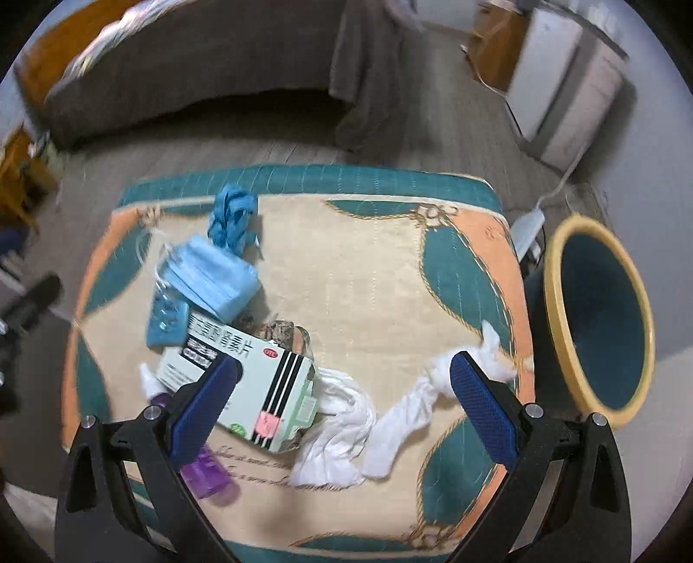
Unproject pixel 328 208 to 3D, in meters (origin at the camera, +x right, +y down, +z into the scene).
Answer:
(-0.014, -0.074, 0.253)

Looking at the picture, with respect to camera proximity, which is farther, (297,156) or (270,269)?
(297,156)

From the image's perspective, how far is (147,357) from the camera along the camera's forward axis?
19.5 centimetres

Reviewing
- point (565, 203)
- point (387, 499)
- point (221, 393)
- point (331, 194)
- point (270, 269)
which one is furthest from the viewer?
point (565, 203)

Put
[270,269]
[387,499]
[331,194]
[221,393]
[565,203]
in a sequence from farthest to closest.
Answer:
[565,203], [331,194], [270,269], [387,499], [221,393]

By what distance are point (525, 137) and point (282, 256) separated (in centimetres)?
93.3

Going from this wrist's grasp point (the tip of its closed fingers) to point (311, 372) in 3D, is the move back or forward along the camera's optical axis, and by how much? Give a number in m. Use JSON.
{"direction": "forward", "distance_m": 0.038}

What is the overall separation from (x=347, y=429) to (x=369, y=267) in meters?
0.13

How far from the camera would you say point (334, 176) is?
0.26m

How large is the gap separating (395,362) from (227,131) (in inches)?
32.82

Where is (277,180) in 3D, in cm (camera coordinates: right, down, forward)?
(-7.0, -10.9, 26.3)

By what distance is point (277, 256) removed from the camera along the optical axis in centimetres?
23.7

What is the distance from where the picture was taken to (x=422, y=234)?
241 millimetres

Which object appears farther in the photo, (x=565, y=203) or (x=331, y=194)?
(x=565, y=203)

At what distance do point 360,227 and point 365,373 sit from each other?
0.430ft

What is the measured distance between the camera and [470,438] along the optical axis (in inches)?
6.45

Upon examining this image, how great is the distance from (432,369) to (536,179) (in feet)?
2.69

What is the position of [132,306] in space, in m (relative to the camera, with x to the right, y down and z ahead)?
(-0.220, 0.024, 0.215)

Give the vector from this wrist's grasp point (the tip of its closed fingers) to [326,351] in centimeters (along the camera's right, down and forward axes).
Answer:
(-1.4, 1.7, 7.5)

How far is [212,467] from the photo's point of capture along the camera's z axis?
0.481ft

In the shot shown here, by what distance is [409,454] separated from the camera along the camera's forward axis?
0.17 m

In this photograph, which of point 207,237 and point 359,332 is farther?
point 207,237

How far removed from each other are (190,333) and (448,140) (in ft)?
2.65

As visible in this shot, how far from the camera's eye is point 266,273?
0.759 ft

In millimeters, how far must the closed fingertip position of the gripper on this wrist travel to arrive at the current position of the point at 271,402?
68

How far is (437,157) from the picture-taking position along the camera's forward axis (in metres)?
0.64

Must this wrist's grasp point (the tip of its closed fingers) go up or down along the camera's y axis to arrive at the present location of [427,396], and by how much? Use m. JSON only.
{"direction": "down", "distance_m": 0.041}
